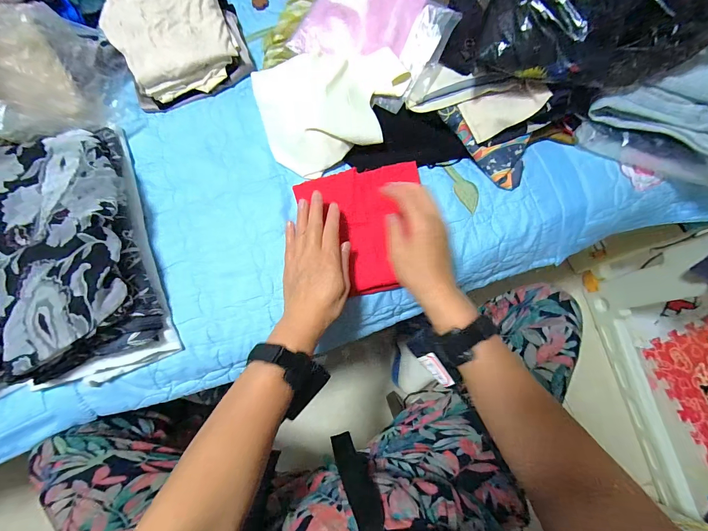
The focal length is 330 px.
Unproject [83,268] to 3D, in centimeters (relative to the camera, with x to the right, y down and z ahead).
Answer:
(-31.4, 0.3, 37.7)

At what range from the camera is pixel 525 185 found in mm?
501

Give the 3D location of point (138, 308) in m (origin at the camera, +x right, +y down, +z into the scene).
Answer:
(-0.273, 0.054, 0.412)

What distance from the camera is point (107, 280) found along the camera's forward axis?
0.384m

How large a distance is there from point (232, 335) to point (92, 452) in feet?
0.756

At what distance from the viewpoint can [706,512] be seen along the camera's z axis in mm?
859

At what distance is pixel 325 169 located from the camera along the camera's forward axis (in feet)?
1.683

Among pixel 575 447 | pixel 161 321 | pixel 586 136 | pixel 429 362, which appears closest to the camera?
pixel 575 447

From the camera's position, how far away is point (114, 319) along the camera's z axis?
388 millimetres

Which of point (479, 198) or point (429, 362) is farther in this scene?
point (479, 198)

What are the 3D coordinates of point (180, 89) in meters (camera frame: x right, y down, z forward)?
(-0.284, -0.288, 0.533)

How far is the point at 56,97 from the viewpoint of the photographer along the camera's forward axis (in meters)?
0.459

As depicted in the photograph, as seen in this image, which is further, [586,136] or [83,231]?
[586,136]

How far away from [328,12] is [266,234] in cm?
36.8

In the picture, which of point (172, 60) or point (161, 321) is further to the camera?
point (172, 60)

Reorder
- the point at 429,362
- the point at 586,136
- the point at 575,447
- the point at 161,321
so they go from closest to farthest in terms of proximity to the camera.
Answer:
the point at 575,447 → the point at 429,362 → the point at 161,321 → the point at 586,136

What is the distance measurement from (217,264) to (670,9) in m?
0.657

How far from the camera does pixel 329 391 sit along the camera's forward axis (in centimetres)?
88.5

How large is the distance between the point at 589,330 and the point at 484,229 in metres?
0.792

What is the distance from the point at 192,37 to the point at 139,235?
0.324 meters

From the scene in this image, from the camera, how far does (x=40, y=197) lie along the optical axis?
0.415 metres

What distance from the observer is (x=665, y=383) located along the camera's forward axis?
940 mm

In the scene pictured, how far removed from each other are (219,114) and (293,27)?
7.22 inches
